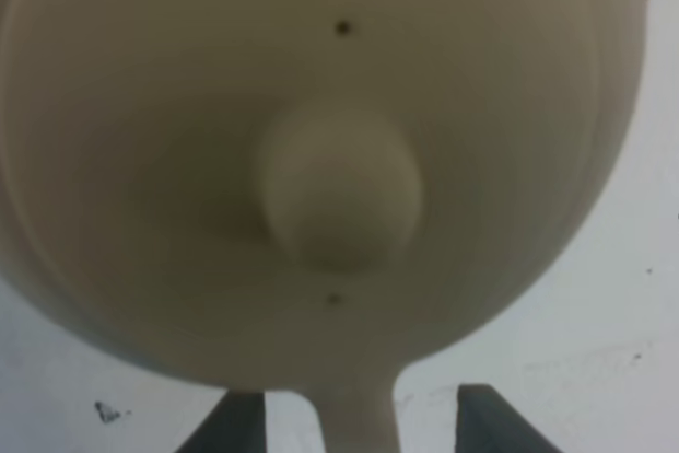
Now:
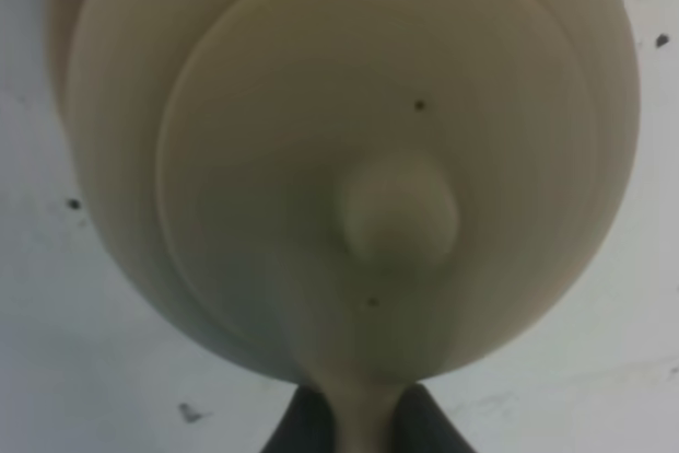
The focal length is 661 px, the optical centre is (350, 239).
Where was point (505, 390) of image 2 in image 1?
[460, 379]
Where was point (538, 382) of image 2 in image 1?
[495, 370]
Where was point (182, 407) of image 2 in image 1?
[96, 406]
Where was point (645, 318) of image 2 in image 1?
[612, 303]
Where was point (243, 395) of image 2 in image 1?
[166, 392]
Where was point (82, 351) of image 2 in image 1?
out of view
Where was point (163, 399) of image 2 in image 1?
[72, 398]
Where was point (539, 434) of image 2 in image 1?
hidden
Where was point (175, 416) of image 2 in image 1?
[88, 416]
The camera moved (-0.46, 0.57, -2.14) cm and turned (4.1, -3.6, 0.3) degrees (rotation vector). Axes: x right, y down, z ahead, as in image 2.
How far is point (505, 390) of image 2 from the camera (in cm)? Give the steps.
In image 1: (460, 379)
Lens distortion: small
With the camera's turn undone = (460, 379) rotated by (-4.1, 3.6, -0.3) degrees = (507, 431)
Parallax in y = 431 - 390 = 41 px
Pixels from centre = 431 - 239 = 192 px
Depth = (focal length × move down - pixels from centre × move ahead) / parallax = (661 × 0.57 - 192 × (-2.14)) / 41 = (376.77 - (-410.88)) / 41 = 787.65 / 41 = 19.2 cm
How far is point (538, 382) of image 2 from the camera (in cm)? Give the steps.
In image 1: (495, 370)
Lens distortion: small
With the camera's turn undone = (495, 370) rotated by (-4.1, 3.6, -0.3) degrees = (543, 422)
Parallax in y = 422 - 382 = 40 px
Pixels from centre = 422 - 239 = 183 px
Depth = (focal length × move down - pixels from centre × move ahead) / parallax = (661 × 0.57 - 183 × (-2.14)) / 40 = (376.77 - (-391.62)) / 40 = 768.39 / 40 = 19.2 cm
